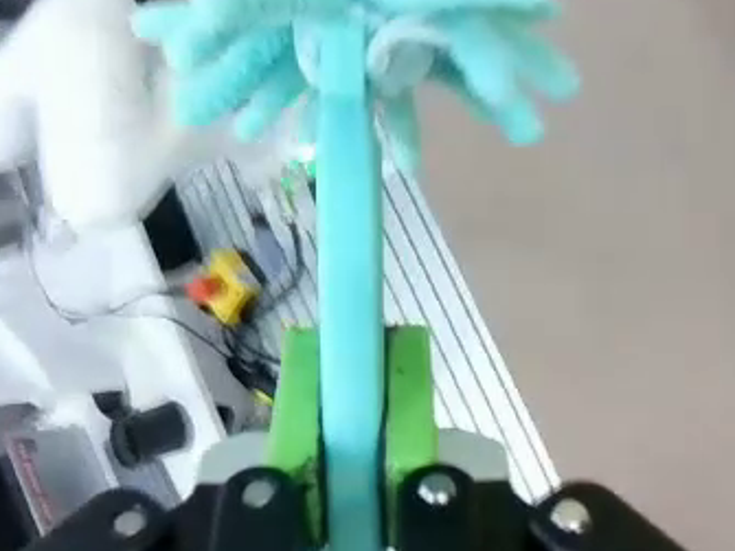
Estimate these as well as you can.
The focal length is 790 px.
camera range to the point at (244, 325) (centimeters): 115.9
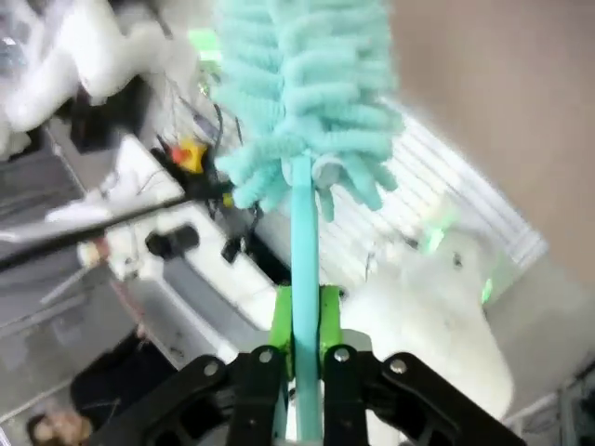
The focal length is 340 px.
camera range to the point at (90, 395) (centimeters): 114.8
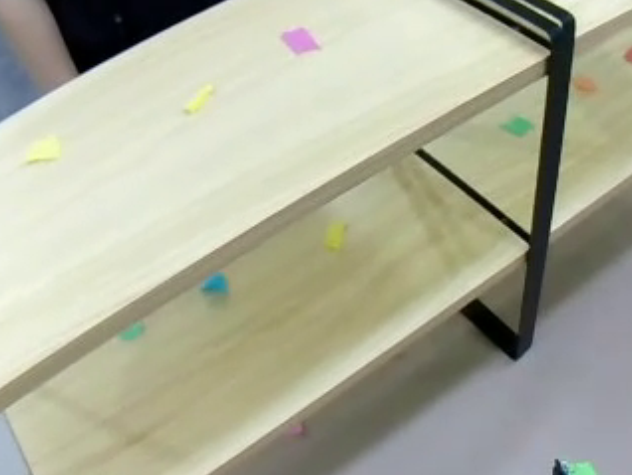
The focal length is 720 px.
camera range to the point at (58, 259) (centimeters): 35.1
